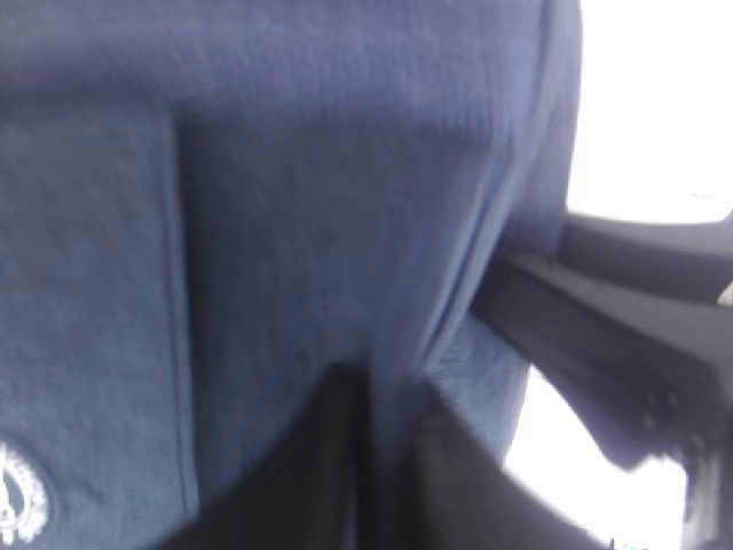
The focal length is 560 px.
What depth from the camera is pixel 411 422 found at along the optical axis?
3.63 inches

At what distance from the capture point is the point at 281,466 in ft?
0.259

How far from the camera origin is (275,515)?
0.068 m

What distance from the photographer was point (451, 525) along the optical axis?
6.6 centimetres

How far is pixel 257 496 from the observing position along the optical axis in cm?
7.1

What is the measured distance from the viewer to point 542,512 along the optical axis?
68 mm

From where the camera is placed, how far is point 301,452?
8.3 centimetres

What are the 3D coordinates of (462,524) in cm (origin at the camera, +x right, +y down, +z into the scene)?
(1.1, 3.1, 6.5)

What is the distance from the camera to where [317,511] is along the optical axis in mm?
72

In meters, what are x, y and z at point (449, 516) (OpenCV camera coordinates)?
(0.010, 0.031, 0.067)

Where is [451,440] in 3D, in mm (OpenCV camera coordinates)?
(13, 28, 86)

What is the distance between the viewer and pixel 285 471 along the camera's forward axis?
0.255ft
